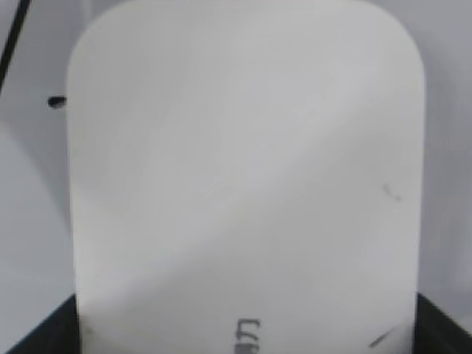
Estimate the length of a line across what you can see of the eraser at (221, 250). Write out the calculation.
Actual size ~ 6.0 cm
Endpoints: (73, 250), (418, 250)
Size in the image = 418 - 73 = 345 px
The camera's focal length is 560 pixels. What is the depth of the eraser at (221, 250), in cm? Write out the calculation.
Depth = focal length * actual size / size in the image = 560 * 6.0 / 345 = 9.7 cm
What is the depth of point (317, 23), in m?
0.091
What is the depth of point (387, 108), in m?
0.093
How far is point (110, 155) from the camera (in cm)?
9.5
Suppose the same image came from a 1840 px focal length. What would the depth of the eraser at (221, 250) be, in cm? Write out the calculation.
Depth = focal length * actual size / size in the image = 1840 * 6.0 / 345 = 32.0 cm
